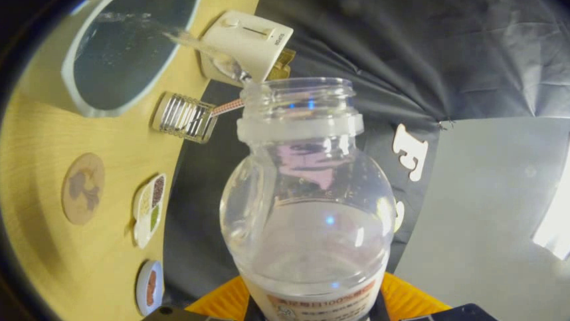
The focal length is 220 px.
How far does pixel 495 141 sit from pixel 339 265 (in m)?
1.673

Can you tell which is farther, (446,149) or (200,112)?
(446,149)

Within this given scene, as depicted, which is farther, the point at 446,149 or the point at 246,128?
the point at 446,149

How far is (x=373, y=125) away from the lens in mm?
1044

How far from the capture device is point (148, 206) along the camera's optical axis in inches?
13.99

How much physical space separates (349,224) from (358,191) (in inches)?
0.51

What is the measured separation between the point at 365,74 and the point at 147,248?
1167 millimetres

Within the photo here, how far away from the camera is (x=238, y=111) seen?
802 millimetres

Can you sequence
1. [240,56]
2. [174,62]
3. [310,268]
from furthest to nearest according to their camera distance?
[240,56] > [174,62] > [310,268]

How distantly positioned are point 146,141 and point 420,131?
55.73 inches

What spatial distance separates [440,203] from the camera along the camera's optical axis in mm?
1181

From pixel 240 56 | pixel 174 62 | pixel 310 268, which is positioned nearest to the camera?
pixel 310 268

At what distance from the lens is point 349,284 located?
0.061 m

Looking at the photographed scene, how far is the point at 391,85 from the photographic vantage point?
100.1cm

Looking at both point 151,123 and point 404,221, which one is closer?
point 151,123

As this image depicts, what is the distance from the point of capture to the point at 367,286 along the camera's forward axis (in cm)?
6.4

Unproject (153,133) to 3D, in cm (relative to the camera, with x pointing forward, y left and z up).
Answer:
(34.6, 24.3, 6.1)

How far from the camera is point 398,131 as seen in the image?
1.118 meters

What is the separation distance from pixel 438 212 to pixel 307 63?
133.7cm

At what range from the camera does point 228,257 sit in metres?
0.739

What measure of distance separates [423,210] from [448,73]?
105.9 centimetres

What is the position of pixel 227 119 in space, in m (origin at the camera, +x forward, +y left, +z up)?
(0.787, 0.218, 0.178)

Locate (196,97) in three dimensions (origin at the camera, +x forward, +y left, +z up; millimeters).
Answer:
(530, 242, 195)
